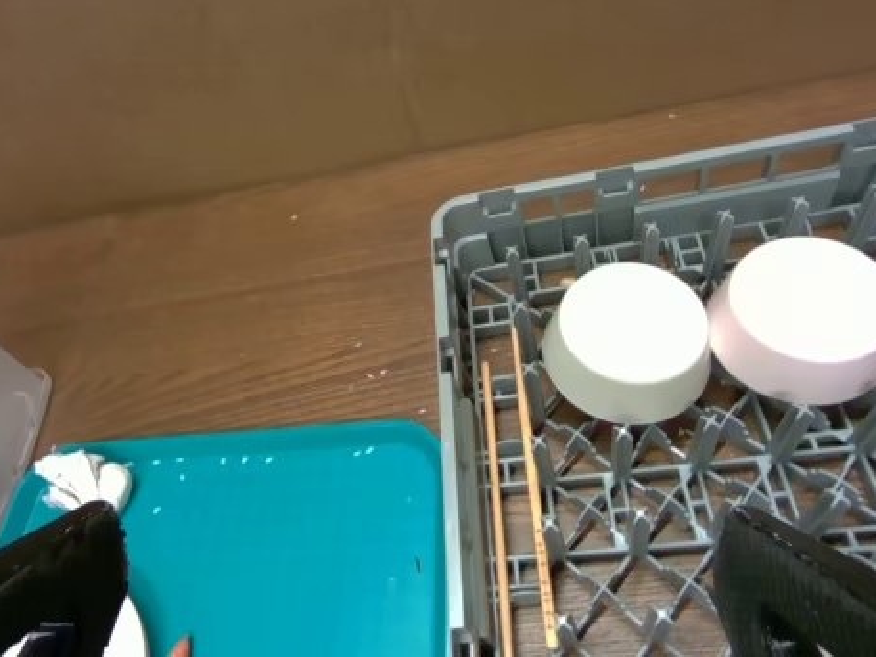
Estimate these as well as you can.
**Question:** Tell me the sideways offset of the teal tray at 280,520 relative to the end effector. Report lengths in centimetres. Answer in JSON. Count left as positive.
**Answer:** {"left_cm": 11.4}

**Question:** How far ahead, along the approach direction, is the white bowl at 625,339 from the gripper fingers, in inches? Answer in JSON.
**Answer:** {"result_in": 11.7}

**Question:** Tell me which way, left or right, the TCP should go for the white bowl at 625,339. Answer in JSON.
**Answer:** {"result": "right"}

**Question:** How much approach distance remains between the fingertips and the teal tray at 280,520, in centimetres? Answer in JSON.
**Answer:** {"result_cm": 31.5}

